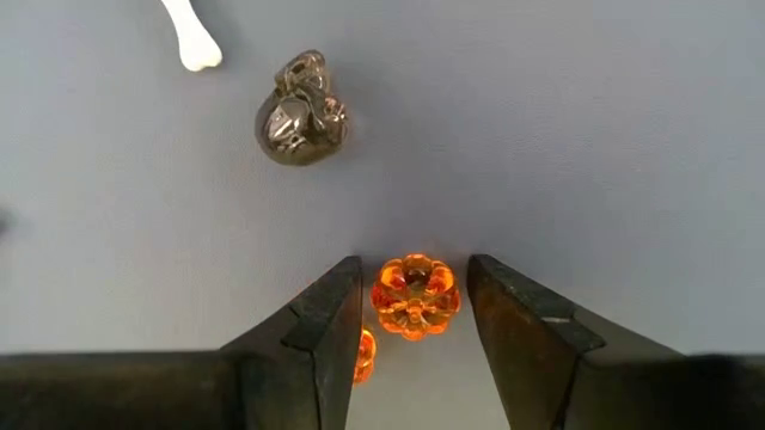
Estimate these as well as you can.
Input: To pick up the dark grey skull, how wide is it across (mm)?
Output: 19 mm
Input: What distance is the white bone from the camera at?
A. 21 mm
B. 163 mm
C. 41 mm
D. 82 mm
Output: D
Input: What's the distance from my viewpoint to the dark grey skull?
A. 162 mm
B. 37 mm
C. 17 mm
D. 77 mm
Output: D
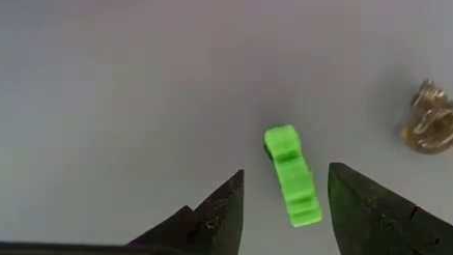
Input: To pick up the small green trinket, how wide is it across (mm)?
Output: 12 mm
Input: What distance is the small green trinket from the camera at?
A. 114 mm
B. 55 mm
C. 235 mm
D. 27 mm
Output: A
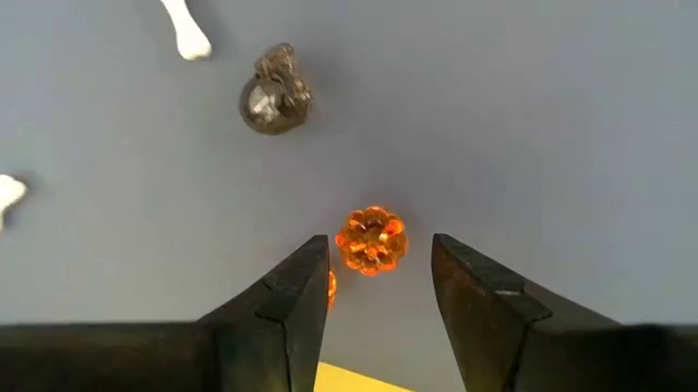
Input: To pick up the small orange translucent plastic pumpkin, how wide is it across (mm)?
Output: 22 mm
Input: What distance is the dark grey skull from the camera at?
A. 99 mm
B. 27 mm
C. 42 mm
D. 65 mm
Output: A
